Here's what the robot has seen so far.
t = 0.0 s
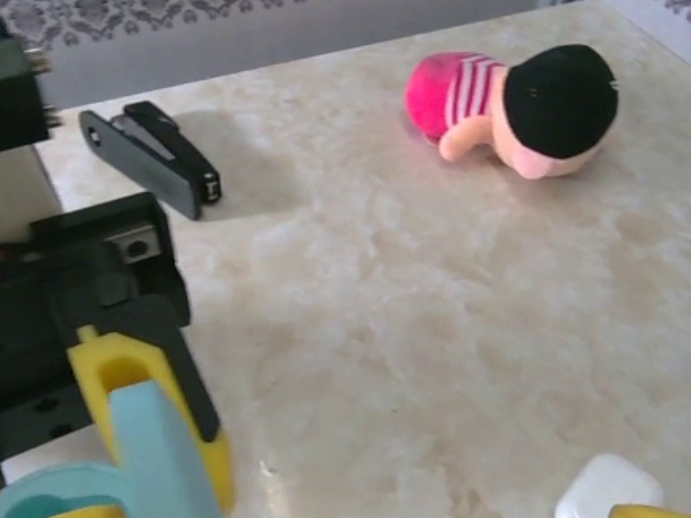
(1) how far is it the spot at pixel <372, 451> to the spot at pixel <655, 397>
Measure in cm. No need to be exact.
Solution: roughly 18 cm
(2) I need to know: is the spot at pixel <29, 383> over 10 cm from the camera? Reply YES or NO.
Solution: YES
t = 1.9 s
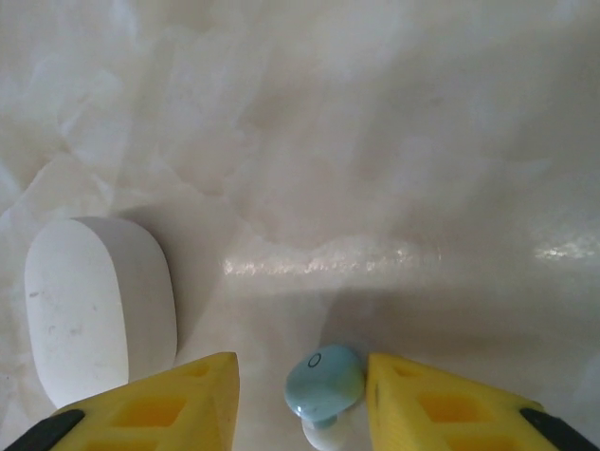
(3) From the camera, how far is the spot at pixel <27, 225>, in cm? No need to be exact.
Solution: roughly 15 cm
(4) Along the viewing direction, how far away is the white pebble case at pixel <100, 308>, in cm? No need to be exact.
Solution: roughly 10 cm
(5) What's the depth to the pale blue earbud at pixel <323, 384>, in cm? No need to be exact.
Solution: roughly 9 cm
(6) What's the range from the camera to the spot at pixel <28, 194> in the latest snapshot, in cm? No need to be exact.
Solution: roughly 15 cm
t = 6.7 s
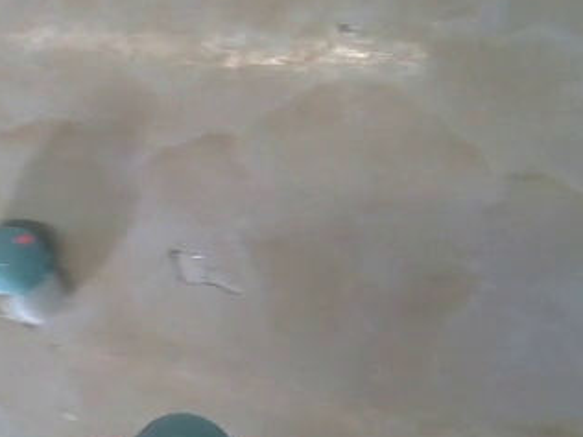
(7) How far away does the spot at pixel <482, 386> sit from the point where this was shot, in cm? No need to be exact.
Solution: roughly 15 cm
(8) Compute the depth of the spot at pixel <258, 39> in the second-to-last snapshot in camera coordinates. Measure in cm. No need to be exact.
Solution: roughly 11 cm
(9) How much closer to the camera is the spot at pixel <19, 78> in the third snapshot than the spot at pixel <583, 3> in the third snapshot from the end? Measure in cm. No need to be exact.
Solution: 59 cm
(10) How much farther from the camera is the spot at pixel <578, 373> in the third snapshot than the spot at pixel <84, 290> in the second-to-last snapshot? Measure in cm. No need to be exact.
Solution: 4 cm
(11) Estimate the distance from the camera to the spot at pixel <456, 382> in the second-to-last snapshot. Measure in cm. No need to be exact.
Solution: roughly 7 cm
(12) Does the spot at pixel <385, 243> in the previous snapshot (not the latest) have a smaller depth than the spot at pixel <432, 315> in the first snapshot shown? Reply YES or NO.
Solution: YES
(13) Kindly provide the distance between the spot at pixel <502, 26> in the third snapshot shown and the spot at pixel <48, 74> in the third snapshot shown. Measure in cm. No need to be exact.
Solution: roughly 9 cm
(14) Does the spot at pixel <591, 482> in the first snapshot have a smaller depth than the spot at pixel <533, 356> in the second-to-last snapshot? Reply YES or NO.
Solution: NO
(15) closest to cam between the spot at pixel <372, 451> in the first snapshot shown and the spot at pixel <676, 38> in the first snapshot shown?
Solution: the spot at pixel <372, 451> in the first snapshot shown
